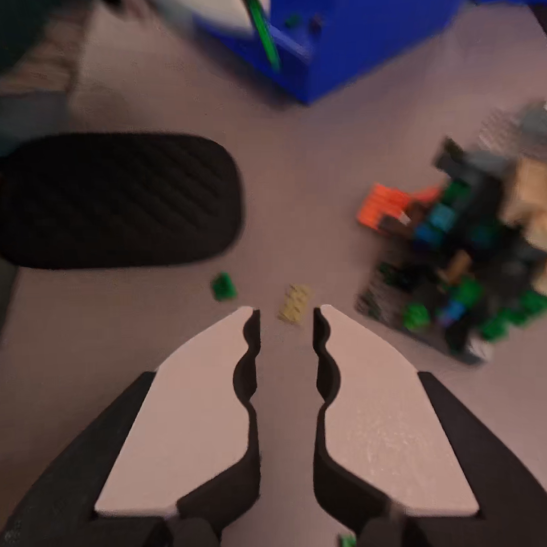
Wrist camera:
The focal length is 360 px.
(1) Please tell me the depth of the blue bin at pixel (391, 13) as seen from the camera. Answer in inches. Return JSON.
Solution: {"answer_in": 15.2}
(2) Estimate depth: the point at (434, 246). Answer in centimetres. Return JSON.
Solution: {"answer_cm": 28.2}
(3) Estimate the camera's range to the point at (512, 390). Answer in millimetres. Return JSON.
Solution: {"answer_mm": 239}
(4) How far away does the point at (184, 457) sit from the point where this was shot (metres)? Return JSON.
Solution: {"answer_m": 0.067}
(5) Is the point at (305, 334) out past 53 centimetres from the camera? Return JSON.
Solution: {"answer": false}
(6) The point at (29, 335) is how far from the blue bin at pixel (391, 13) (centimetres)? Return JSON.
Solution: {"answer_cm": 42.2}
